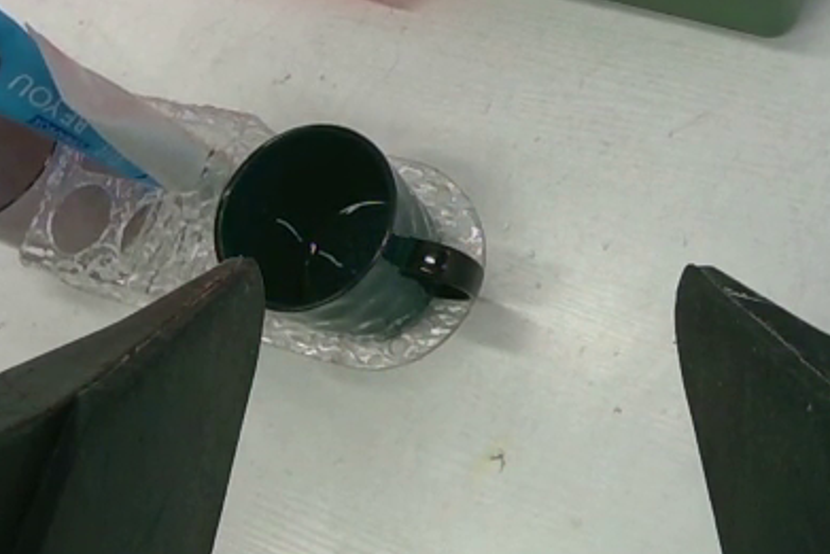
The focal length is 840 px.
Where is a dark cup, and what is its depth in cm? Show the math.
Pixel: (319, 209)
Opposite edges: (255, 154), (404, 323)
Size in the image = √((404 - 255)² + (323 - 154)²) = 225 px
Actual size ≈ 10.8 cm
Distance from the camera = focal length · actual size / size in the image = 840 · 10.8 / 225 = 40.3 cm
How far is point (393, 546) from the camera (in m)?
0.393
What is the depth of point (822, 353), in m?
0.099
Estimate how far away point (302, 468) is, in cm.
41.9
